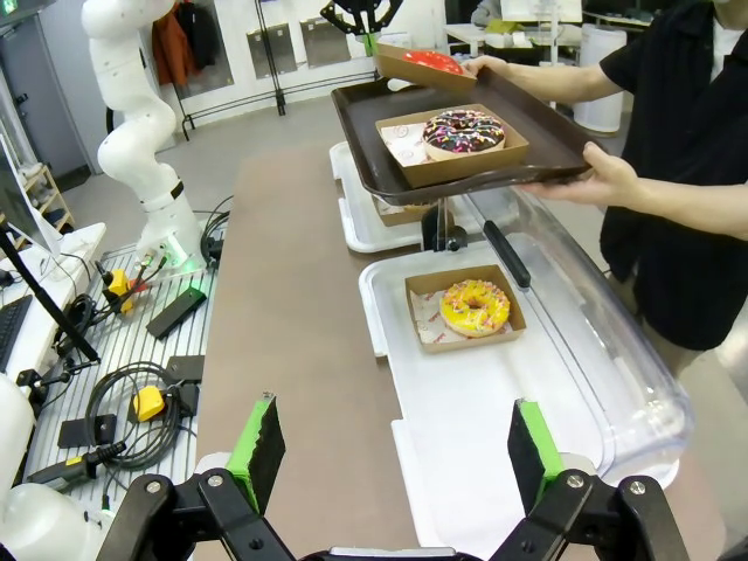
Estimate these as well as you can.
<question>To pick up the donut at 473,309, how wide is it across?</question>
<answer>Somewhere near 9.4 centimetres.</answer>
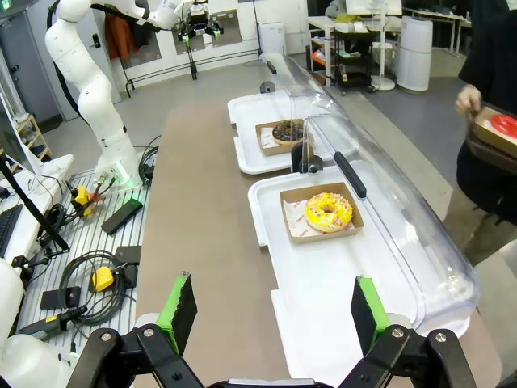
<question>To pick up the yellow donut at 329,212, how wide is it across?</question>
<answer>Somewhere near 9.2 centimetres.</answer>
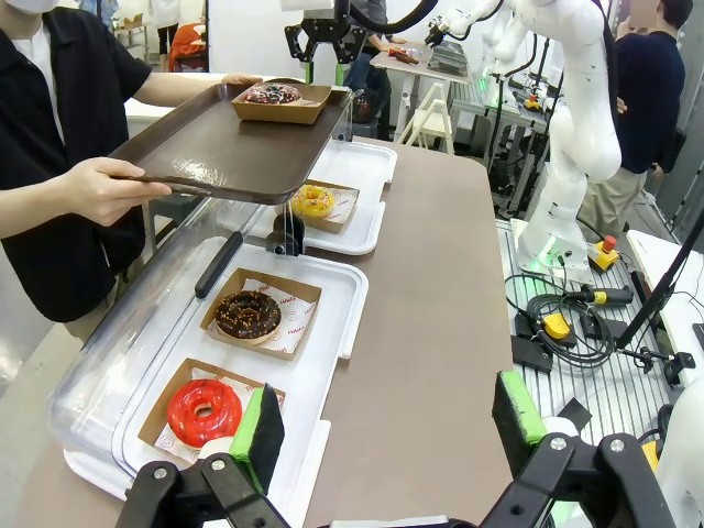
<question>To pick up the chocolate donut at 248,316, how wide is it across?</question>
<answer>Somewhere near 9.3 centimetres.</answer>
